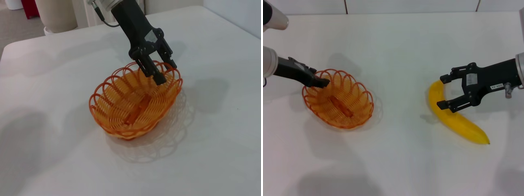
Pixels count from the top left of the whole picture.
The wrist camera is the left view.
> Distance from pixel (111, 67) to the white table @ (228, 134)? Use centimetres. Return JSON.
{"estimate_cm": 27.8}
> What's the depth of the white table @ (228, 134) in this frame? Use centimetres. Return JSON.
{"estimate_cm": 34.5}
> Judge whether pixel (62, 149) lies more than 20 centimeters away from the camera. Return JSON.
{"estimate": true}
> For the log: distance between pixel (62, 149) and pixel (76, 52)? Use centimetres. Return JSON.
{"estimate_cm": 30.6}
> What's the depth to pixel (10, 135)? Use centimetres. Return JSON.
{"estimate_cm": 39.0}
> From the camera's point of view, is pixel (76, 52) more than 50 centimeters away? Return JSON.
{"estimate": true}
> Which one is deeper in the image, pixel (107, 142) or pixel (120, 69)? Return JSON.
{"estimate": "pixel (120, 69)"}
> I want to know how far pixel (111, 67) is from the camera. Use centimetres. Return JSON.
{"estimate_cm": 52.4}
